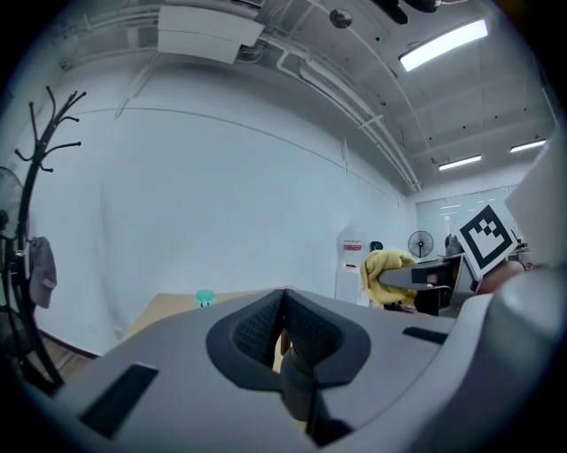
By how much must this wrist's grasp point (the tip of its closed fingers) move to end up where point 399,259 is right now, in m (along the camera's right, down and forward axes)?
(0.152, -0.003, 0.047)

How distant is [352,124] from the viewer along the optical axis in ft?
8.167

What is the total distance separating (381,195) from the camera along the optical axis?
257.1cm

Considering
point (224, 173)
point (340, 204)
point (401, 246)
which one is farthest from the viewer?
point (401, 246)

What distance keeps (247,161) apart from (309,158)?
31.40 inches

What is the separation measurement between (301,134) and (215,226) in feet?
5.016

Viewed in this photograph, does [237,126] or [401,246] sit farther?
[401,246]

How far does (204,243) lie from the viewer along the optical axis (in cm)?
88.4

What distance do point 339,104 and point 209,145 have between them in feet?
6.165

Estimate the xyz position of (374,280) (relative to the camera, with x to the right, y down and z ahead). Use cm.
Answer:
(13.8, 8.9, 18.3)

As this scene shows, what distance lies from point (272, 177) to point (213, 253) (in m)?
0.856

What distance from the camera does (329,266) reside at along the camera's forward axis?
1.464 m

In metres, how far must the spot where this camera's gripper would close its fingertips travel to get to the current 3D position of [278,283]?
1.127

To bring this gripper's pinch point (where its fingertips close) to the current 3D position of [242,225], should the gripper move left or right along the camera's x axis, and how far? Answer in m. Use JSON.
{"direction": "left", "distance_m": 0.369}

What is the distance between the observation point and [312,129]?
5.601 feet

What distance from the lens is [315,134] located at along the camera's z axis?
1.721 meters

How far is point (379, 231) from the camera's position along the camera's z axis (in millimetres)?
2274

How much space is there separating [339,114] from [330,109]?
27.4 centimetres

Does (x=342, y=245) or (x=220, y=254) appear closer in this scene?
(x=220, y=254)

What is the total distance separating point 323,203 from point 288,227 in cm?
59.1

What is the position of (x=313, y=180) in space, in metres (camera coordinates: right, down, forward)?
(0.307, -0.526, 1.530)

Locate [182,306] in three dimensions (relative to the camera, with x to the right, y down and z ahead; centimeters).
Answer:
(-60.9, 48.2, 59.7)

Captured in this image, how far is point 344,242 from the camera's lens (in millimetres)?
1516

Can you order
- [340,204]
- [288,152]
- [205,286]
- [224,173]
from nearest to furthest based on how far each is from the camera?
1. [205,286]
2. [224,173]
3. [288,152]
4. [340,204]

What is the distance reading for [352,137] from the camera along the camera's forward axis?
2329 mm

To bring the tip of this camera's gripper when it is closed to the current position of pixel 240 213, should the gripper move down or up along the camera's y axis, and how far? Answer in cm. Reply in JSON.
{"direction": "up", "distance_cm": 14.1}

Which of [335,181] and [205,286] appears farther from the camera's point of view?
[335,181]
